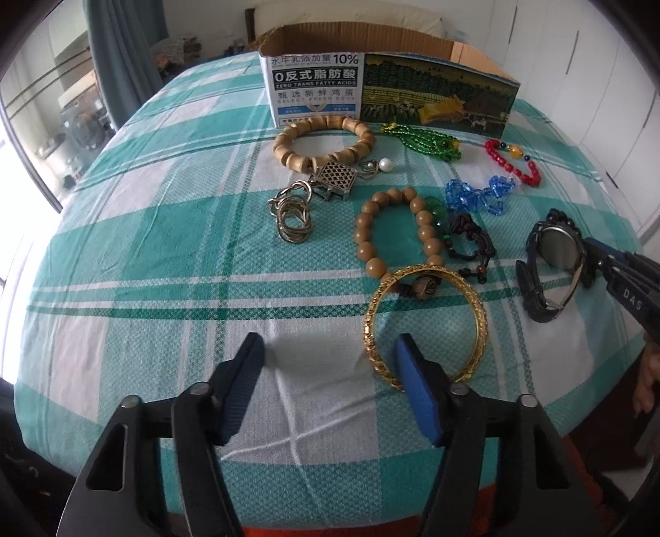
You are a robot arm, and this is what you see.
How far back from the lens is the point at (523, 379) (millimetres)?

I'd say 106 mm.

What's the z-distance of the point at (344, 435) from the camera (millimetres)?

I'd say 100 mm.

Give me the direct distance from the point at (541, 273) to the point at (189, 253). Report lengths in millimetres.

About 252 mm apart.

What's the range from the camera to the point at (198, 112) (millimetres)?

Around 267 mm.

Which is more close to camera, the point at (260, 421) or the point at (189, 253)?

The point at (260, 421) is nearer.

